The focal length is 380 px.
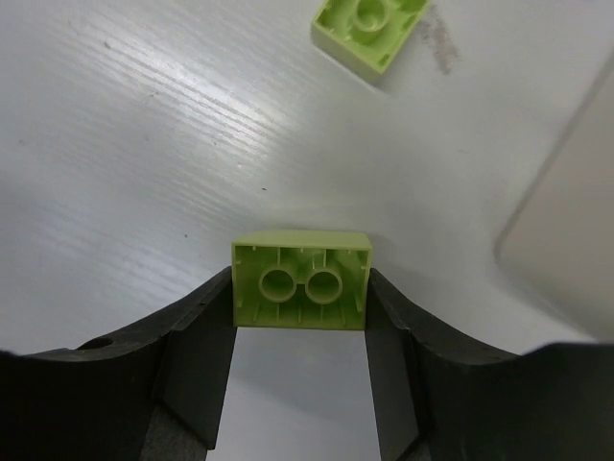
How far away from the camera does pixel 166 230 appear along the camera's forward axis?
0.168m

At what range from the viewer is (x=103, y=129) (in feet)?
0.520

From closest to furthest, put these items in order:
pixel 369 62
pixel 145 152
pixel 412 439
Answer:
pixel 412 439, pixel 369 62, pixel 145 152

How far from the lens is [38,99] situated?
0.155 metres

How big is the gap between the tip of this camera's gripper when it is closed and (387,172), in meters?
0.060

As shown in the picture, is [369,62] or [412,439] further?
[369,62]

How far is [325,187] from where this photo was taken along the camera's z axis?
167 millimetres

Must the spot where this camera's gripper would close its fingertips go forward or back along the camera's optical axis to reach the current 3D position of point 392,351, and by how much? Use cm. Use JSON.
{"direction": "back", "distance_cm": 5.8}

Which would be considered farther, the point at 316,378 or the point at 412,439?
the point at 316,378

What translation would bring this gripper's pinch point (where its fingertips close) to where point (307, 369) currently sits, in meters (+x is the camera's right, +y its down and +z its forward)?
(0.002, 0.050, 0.034)

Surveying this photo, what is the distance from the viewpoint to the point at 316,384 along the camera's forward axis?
0.185 m

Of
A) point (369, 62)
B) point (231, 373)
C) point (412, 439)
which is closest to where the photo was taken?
point (412, 439)

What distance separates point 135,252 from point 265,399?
0.094 m

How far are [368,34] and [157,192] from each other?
108mm

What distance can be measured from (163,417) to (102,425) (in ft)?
0.062

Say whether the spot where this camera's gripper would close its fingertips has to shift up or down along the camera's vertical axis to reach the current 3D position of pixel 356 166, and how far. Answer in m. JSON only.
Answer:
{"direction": "up", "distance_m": 0.046}

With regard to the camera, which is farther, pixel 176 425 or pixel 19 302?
pixel 19 302

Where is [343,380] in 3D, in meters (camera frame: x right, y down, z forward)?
(0.014, 0.076, 0.185)

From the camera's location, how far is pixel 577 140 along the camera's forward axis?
16.4 cm

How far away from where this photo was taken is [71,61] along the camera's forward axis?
153 millimetres

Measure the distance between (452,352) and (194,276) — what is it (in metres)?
0.132

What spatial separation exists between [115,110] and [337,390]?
0.537 feet

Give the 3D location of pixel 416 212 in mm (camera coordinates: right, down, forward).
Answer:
(46, -7, 170)

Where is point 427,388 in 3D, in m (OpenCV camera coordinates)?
(0.019, 0.027, 0.064)

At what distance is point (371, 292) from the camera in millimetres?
123

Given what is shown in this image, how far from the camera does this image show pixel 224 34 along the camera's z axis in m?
0.153

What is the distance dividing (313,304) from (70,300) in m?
0.118
